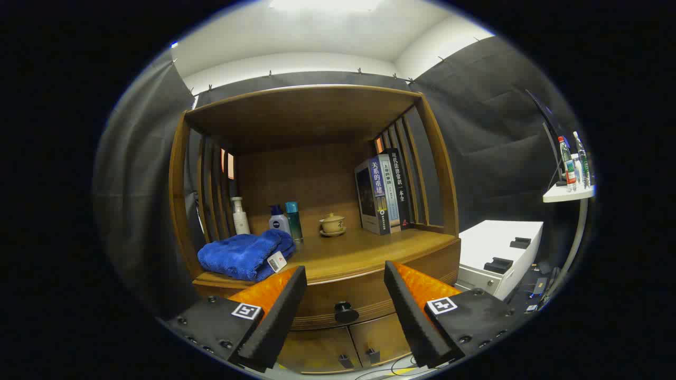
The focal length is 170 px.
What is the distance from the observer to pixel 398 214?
0.483 metres

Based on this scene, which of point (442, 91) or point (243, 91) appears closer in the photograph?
point (243, 91)

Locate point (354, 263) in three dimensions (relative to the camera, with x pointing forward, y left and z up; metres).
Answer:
(0.295, -0.021, -0.140)

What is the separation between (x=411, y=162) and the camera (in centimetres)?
46.0

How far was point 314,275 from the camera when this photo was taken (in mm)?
262

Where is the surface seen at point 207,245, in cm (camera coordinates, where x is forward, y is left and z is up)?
(25.4, 27.1, -11.1)

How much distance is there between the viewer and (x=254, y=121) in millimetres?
344

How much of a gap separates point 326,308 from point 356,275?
90 millimetres

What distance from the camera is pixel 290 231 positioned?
1.726ft

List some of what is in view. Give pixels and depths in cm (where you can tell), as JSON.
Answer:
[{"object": "white pump bottle", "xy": [240, 215], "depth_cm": 46.3}, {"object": "white box", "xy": [499, 253]}, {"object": "lidded tea cup", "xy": [332, 224], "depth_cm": 54.0}, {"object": "folded blue towel", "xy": [247, 255], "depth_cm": 23.6}, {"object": "drawer", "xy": [343, 301], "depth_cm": 24.4}]

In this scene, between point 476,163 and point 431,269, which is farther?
point 476,163

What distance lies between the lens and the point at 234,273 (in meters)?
0.218

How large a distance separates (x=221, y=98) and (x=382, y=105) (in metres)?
1.171

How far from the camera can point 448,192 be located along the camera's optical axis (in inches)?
12.82

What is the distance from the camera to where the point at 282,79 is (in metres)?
0.895

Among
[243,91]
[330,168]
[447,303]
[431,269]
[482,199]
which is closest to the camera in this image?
[447,303]

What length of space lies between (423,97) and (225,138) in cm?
54.2

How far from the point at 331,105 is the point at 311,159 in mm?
308
